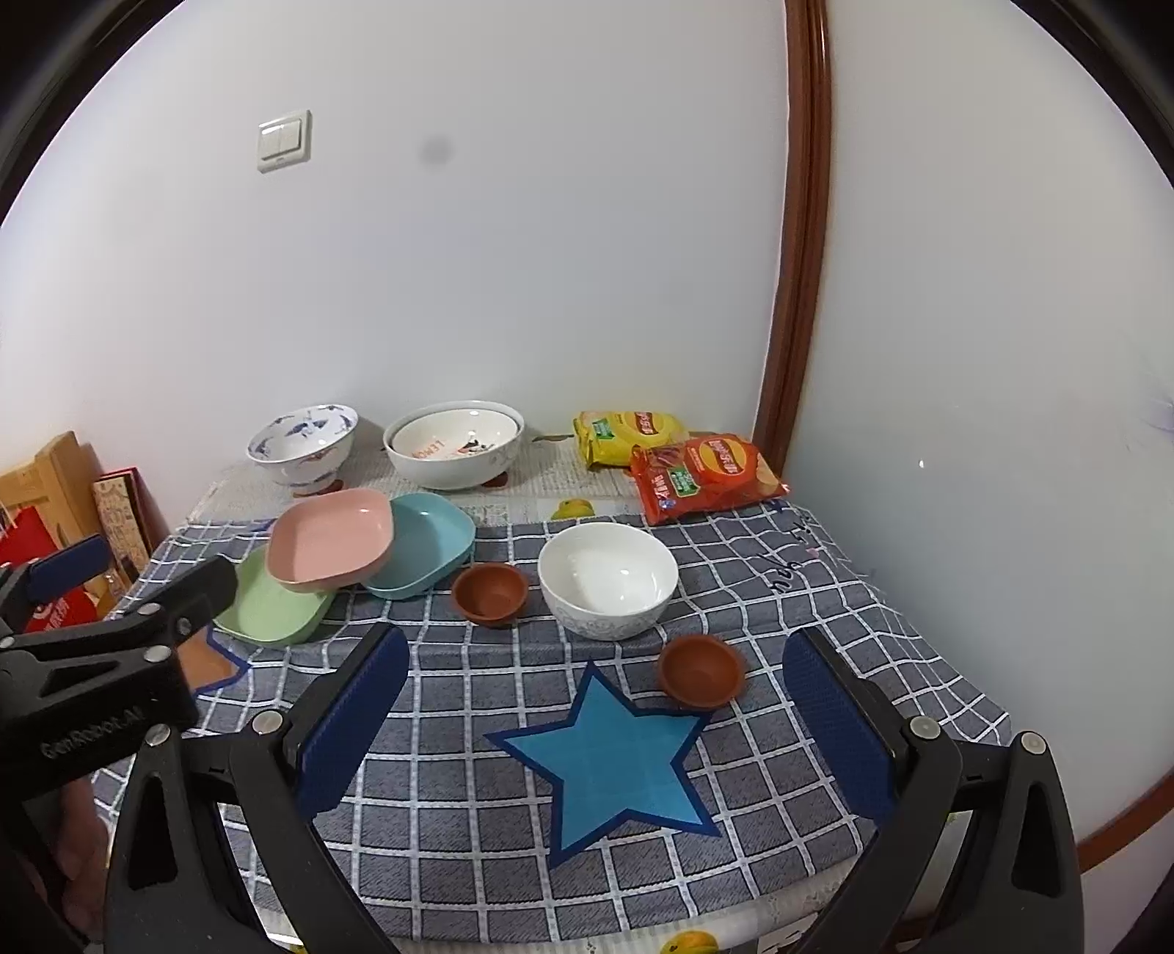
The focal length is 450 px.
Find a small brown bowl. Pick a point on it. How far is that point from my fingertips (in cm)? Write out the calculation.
Where the fingertips would meet: at (600, 624), depth ≈ 12.9 cm
Small brown bowl: at (491, 591), depth ≈ 42.7 cm
Forward = object depth − fingertip depth = 42.7 − 12.9 = 29.8 cm
Right of the fingertips ≈ -10.4 cm
Down from the fingertips ≈ 5.2 cm
Total distance = √(forward² + right² + down²) = √(29.8² + (-10.4)² + 5.2²) = 32.0 cm
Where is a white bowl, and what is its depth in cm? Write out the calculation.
Position in the image: (609, 577)
Opposite edges: (539, 581), (677, 581)
Size in pixels = 677 − 539 = 138 px
Real size ≈ 12.2 cm
Distance = focal length × real size / size in pixels = 450 × 12.2 / 138 = 39.8 cm
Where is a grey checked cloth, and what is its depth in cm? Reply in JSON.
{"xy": [438, 833], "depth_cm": 23.3}
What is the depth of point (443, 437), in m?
0.66
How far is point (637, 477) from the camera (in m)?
0.57
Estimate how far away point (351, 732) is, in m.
0.07
